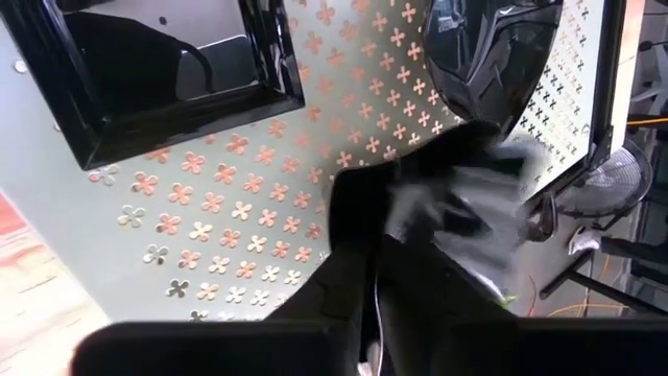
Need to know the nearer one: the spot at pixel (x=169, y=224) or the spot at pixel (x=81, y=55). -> spot at pixel (x=81, y=55)
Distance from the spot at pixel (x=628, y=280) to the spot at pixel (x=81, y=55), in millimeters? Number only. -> 4490
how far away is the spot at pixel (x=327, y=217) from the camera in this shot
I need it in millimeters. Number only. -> 151
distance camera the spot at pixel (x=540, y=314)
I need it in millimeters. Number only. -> 2793
